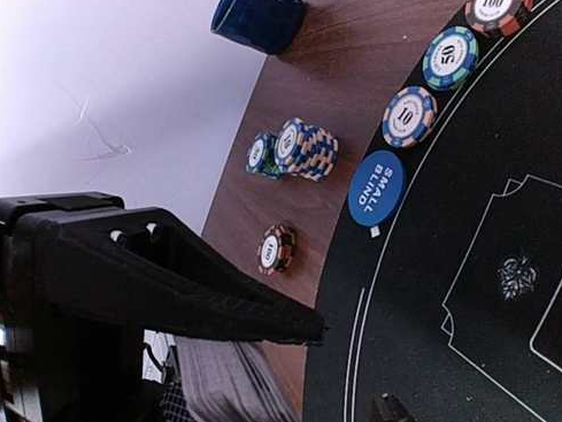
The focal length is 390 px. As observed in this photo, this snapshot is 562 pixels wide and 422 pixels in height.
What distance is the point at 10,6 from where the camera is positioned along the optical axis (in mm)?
394

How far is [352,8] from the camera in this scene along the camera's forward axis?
1.065ft

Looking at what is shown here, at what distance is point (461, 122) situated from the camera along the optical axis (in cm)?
18.9

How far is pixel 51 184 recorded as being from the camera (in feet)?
1.677

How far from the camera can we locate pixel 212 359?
0.292 ft

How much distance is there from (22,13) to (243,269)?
1.490 ft

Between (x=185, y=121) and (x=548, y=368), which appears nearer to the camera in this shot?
(x=548, y=368)

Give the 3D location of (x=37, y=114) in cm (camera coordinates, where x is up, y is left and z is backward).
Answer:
(13.4, 34.6, -46.7)

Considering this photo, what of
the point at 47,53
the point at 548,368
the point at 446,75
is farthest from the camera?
the point at 47,53

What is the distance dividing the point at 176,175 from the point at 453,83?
44.8 centimetres

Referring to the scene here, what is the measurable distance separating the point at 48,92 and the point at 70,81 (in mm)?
36

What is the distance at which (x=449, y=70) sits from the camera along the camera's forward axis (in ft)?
0.640

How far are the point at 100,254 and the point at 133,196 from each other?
0.502m

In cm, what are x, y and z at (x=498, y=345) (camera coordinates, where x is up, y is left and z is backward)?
(-5.8, -9.2, -14.2)

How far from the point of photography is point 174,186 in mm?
571

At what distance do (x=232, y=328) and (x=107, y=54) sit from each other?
0.502m

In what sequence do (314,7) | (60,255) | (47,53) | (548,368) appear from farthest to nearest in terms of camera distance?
(47,53) → (314,7) → (548,368) → (60,255)

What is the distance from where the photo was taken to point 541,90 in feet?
0.484

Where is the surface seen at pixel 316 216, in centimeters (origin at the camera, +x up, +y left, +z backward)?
(-0.4, -2.7, -29.6)

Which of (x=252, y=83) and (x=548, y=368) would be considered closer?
(x=548, y=368)

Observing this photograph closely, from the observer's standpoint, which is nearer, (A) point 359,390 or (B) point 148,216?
(B) point 148,216

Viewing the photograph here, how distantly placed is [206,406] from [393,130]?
0.642 ft

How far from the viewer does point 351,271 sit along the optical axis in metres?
0.241
